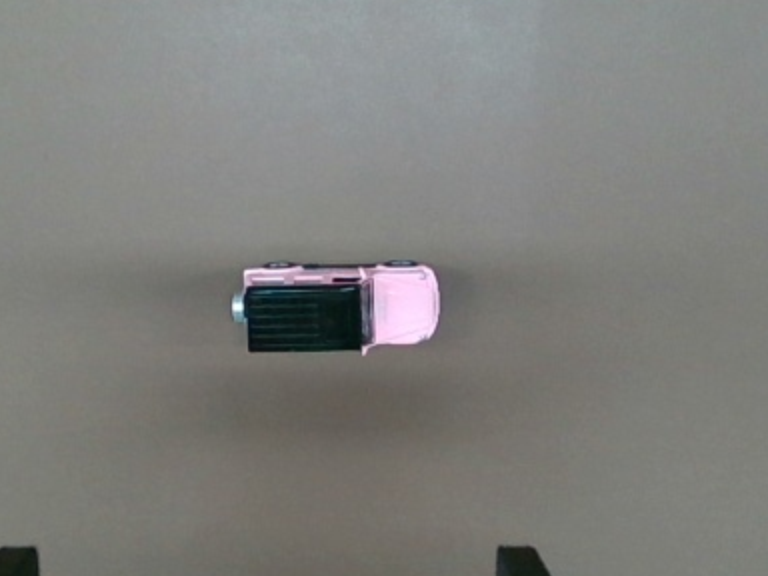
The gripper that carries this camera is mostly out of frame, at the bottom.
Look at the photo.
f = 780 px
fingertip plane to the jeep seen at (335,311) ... 30.6 cm
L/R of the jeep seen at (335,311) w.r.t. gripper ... right
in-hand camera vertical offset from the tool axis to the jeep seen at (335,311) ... up 1.0 cm
